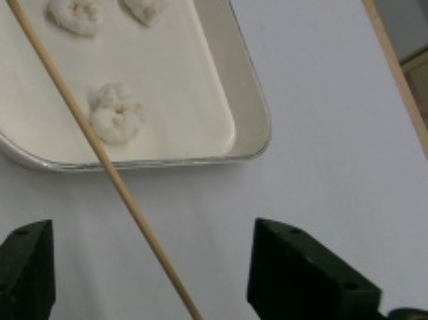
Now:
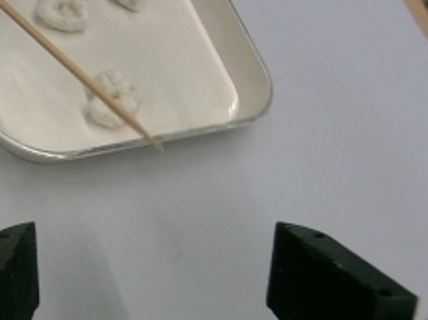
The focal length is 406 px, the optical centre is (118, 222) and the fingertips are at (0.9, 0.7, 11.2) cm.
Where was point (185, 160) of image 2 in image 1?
[180, 188]
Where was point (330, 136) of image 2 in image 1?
[315, 182]
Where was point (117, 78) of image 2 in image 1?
[125, 92]
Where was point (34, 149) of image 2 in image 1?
[31, 155]
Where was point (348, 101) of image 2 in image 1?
[334, 150]
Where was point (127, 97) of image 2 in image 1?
[132, 114]
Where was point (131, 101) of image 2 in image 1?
[135, 119]
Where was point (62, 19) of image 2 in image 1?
[75, 20]
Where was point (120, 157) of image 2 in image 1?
[117, 176]
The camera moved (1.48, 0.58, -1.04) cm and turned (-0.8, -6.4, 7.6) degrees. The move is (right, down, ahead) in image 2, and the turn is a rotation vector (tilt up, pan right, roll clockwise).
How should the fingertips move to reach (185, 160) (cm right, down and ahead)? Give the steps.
Same point in image 1: (180, 188)
Lens distortion: small
Without the rotation = (180, 188) rotated by (0.8, 6.4, -7.6) degrees = (222, 170)
Parallax in x = 222 - 185 = 37 px
Pixels from centre = 222 - 118 = 104 px
Depth = (focal length × move right - pixels from centre × move ahead) / parallax = (406 × 1.48 - 104 × (-1.04)) / 37 = (600.88 - (-108.16)) / 37 = 709.04 / 37 = 19.2 cm
Right of the camera = (x - centre x) × depth / focal length = (185 - 118) × 19.2 / 406 = 3.2 cm
Down from the camera = (y - centre y) × depth / focal length = (160 - 222) × 19.2 / 406 = -2.9 cm
From the fingertips = (right, down, depth) - fingertips = (3.2, -2.9, 19.2) - (0.9, 0.7, 11.2) = (2.3, -3.6, 8.0) cm
Between the fingers? no
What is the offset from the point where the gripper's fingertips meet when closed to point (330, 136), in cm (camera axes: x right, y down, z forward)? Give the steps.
Same point in image 1: (315, 182)
Lens distortion: small
Without the rotation = (315, 182) rotated by (0.8, 6.4, -7.6) degrees = (367, 143)
Parallax in x = 367 - 330 = 37 px
Pixels from centre = 367 - 118 = 249 px
Depth = (focal length × move right - pixels from centre × move ahead) / parallax = (406 × 1.48 - 249 × (-1.04)) / 37 = (600.88 - (-258.96)) / 37 = 859.84 / 37 = 23.2 cm
Right of the camera = (x - centre x) × depth / focal length = (330 - 118) × 23.2 / 406 = 12.1 cm
Down from the camera = (y - centre y) × depth / focal length = (136 - 222) × 23.2 / 406 = -4.9 cm
From the fingertips = (right, down, depth) - fingertips = (12.1, -4.9, 23.2) - (0.9, 0.7, 11.2) = (11.2, -5.6, 12.0) cm
Between the fingers? no
